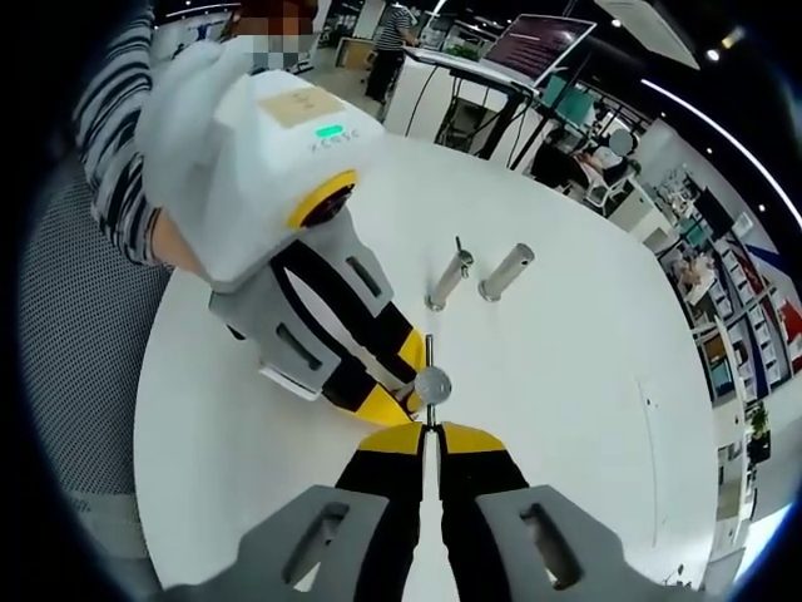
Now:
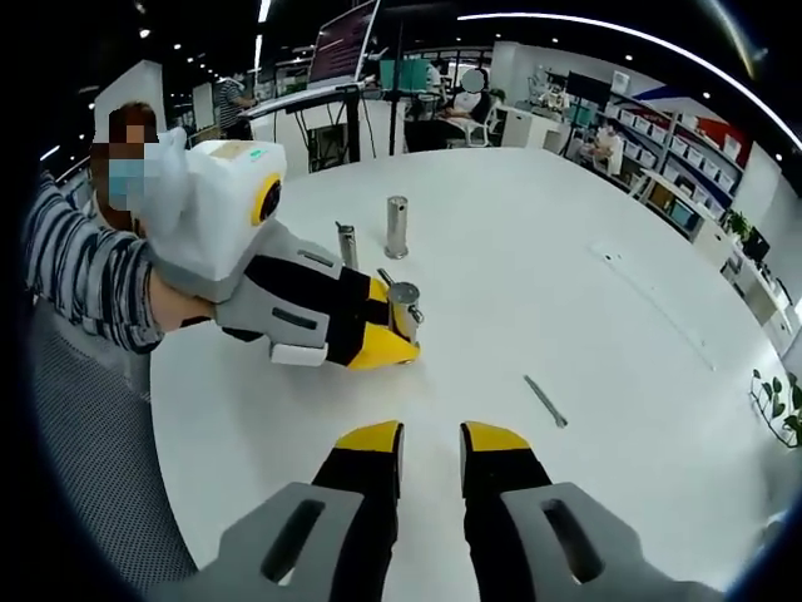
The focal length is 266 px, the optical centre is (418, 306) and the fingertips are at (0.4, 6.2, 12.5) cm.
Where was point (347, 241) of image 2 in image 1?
[462, 271]
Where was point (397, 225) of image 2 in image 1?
[509, 271]
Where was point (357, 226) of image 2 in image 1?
[473, 256]
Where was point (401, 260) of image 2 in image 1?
[489, 303]
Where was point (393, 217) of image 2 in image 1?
[510, 262]
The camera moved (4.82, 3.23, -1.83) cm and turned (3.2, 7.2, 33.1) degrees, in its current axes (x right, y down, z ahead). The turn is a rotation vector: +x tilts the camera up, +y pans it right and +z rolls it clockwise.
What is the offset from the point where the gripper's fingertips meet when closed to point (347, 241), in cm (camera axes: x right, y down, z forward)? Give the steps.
Match in image 1: (462, 271)
Lens distortion: small
Without the rotation = (462, 271) rotated by (-3.2, -7.2, -33.1) degrees = (408, 277)
Shift in x = 408 - 347 = 61 px
Pixels from centre = 408 - 418 = -10 px
Depth = (focal length × move right - pixels from centre × move ahead) / shift = (266 × 4.82 - (-10) × (-1.83)) / 61 = (1282.12 - 18.3) / 61 = 1263.82 / 61 = 20.7 cm
Right of the camera ≈ -5.8 cm
Down from the camera ≈ -5.3 cm
From the fingertips = (right, down, depth) - fingertips = (-5.8, -5.3, 20.7) - (0.4, 6.2, 12.5) = (-6.2, -11.5, 8.2) cm
Between the fingers? no
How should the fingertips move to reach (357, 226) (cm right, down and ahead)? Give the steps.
Match in image 1: (473, 256)
Lens distortion: too large to triangulate
Depth by eye ≈ 32.2 cm
Right of the camera ≈ -7.8 cm
Down from the camera ≈ -10.3 cm
From the fingertips = (right, down, depth) - fingertips = (-7.8, -10.3, 32.2) - (0.4, 6.2, 12.5) = (-8.2, -16.5, 19.7) cm
Between the fingers? no
